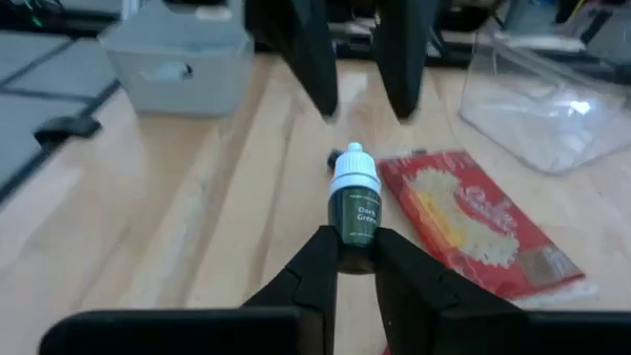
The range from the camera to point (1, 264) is 25 cm.
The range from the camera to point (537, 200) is 33 cm.
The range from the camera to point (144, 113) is 40 cm.
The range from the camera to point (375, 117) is 42 cm.
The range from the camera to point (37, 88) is 202 cm.
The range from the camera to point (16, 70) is 217 cm.
